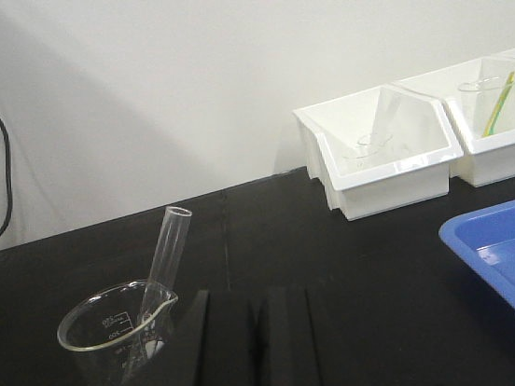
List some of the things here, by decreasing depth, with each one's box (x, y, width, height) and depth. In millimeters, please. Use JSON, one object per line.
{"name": "clear glass beaker", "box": [343, 132, 52, 40], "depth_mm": 725}
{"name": "white plastic bin", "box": [294, 86, 169, 134], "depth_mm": 706}
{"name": "yellow green stick", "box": [482, 71, 33, 66], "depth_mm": 626}

